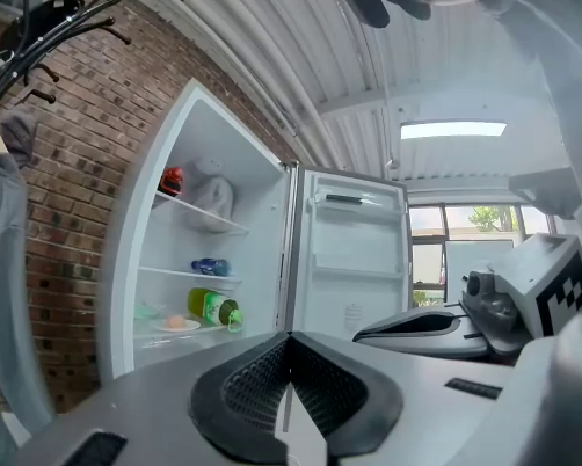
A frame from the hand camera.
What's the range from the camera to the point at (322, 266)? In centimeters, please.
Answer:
56.3 centimeters.
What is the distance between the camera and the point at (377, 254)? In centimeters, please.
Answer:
58.9 centimeters.
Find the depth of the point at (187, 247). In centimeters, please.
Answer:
72.6 centimeters.
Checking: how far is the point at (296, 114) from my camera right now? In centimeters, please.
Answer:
153.6 centimeters.
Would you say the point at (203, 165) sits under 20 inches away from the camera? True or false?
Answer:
False.
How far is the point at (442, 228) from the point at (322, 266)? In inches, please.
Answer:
149.0 inches.
